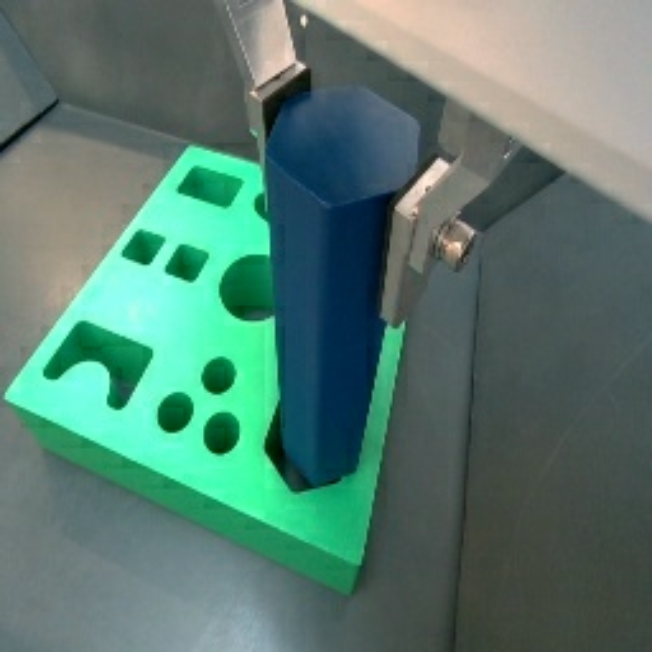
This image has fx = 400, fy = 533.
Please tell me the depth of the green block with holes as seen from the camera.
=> 252 mm.
